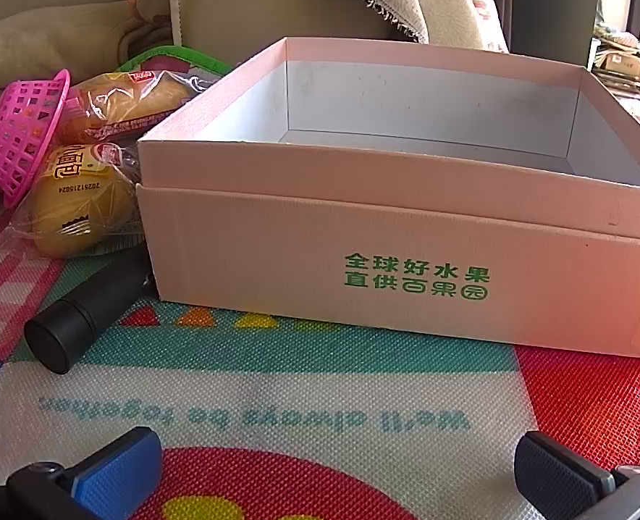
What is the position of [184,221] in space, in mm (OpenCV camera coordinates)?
(-48, -14, 188)

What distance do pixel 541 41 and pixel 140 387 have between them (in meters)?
0.97

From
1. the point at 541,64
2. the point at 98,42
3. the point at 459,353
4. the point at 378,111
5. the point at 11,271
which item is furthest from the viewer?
the point at 98,42

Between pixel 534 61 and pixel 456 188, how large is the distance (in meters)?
0.20

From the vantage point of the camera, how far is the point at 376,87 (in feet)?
1.12

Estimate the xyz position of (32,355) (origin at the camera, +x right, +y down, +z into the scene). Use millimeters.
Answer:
(-113, 35, 188)

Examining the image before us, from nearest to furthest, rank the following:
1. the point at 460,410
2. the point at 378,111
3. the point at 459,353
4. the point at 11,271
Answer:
the point at 460,410 → the point at 459,353 → the point at 11,271 → the point at 378,111

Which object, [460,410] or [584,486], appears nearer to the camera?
[584,486]

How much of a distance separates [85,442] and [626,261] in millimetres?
188

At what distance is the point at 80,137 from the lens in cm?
25.5

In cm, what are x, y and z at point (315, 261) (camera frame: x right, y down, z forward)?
(-0.2, 0.1, 18.7)

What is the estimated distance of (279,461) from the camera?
151mm

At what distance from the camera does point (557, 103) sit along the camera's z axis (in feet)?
1.04

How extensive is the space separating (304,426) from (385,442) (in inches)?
1.01

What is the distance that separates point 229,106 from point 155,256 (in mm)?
95

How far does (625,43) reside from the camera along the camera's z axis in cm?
275.5

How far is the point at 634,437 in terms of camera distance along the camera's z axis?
150 mm

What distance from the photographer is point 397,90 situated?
33.8cm

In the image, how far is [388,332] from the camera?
19.8 cm

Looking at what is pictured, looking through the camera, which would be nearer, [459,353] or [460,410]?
[460,410]

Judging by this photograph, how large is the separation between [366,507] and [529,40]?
0.96m

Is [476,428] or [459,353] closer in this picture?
[476,428]

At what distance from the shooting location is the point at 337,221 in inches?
6.92
